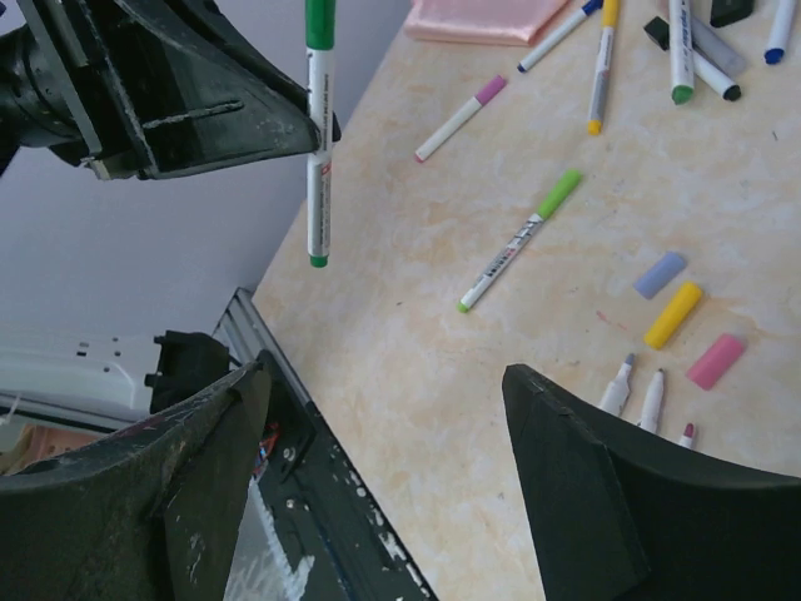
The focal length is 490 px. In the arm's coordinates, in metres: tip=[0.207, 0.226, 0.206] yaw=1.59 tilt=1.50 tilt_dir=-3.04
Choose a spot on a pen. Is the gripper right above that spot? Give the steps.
Pen: at (318, 34)
Going straight down, the gripper lands at: (650, 483)
Gap right in the image ~ 0.012 m (as if seen from straight overhead; perspective puts the point's pixel left of the landing spot)
Gap up in the image ~ 0.115 m
Image right, in the arm's axes = (cos(yaw), sin(yaw)) = (cos(1.59), sin(1.59)) = (-0.019, 1.000)
Image up, in the arm's axes = (-sin(yaw), cos(yaw)) = (-1.000, -0.019)
Move = gap right * image right + gap up * image up = 0.012 * (-0.019, 1.000) + 0.115 * (-1.000, -0.019) = (-0.115, 0.010) m
New position = tip + move = (0.207, 0.226) + (-0.115, 0.010) = (0.092, 0.236) m
Length of the move = sqrt((-0.115)**2 + 0.010**2) = 0.115 m
Lined up (within 0.02 m)? 0.115 >= 0.02, so no
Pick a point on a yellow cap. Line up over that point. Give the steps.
Yellow cap: at (688, 294)
Going straight down, the gripper lands at: (650, 483)
Gap right in the image ~ 0.054 m
Gap up in the image ~ 0.091 m
Image right, in the arm's axes = (cos(yaw), sin(yaw)) = (cos(1.59), sin(1.59)) = (-0.019, 1.000)
Image up, in the arm's axes = (-sin(yaw), cos(yaw)) = (-1.000, -0.019)
Move = gap right * image right + gap up * image up = 0.054 * (-0.019, 1.000) + 0.091 * (-1.000, -0.019) = (-0.092, 0.052) m
New position = tip + move = (0.207, 0.226) + (-0.092, 0.052) = (0.115, 0.278) m
Length of the move = sqrt((-0.092)**2 + 0.052**2) = 0.106 m
Already lined up (within 0.02 m)? 0.106 >= 0.02, so no
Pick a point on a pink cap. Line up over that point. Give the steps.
Pink cap: at (727, 349)
Going straight down, the gripper lands at: (650, 483)
Gap right in the image ~ 0.060 m
Gap up in the image ~ 0.056 m
Image right, in the arm's axes = (cos(yaw), sin(yaw)) = (cos(1.59), sin(1.59)) = (-0.019, 1.000)
Image up, in the arm's axes = (-sin(yaw), cos(yaw)) = (-1.000, -0.019)
Move = gap right * image right + gap up * image up = 0.060 * (-0.019, 1.000) + 0.056 * (-1.000, -0.019) = (-0.057, 0.059) m
New position = tip + move = (0.207, 0.226) + (-0.057, 0.059) = (0.150, 0.285) m
Length of the move = sqrt((-0.057)**2 + 0.059**2) = 0.082 m
Already lined up (within 0.02 m)? 0.082 >= 0.02, so no
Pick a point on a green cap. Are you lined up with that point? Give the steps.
Green cap: at (571, 178)
Going straight down, the gripper lands at: (650, 483)
Gap right in the image ~ 0.009 m (as if seen from straight overhead; perspective puts the point's pixel left of the landing spot)
Gap up in the image ~ 0.220 m
Image right, in the arm's axes = (cos(yaw), sin(yaw)) = (cos(1.59), sin(1.59)) = (-0.019, 1.000)
Image up, in the arm's axes = (-sin(yaw), cos(yaw)) = (-1.000, -0.019)
Move = gap right * image right + gap up * image up = 0.009 * (-0.019, 1.000) + 0.220 * (-1.000, -0.019) = (-0.220, 0.005) m
New position = tip + move = (0.207, 0.226) + (-0.220, 0.005) = (-0.013, 0.231) m
Length of the move = sqrt((-0.220)**2 + 0.005**2) = 0.220 m
Lined up (within 0.02 m)? 0.220 >= 0.02, so no
